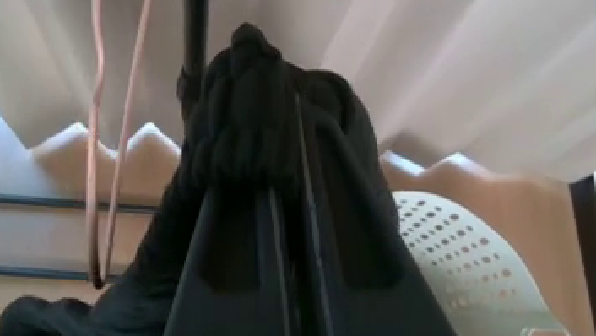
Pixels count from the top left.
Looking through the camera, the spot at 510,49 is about 0.90 m away.
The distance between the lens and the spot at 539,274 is 1.44 m.
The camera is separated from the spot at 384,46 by 0.92 m.
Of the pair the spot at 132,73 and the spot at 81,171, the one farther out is the spot at 81,171.
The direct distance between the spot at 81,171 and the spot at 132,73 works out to 0.40 m.
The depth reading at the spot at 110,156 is 1.32 m.
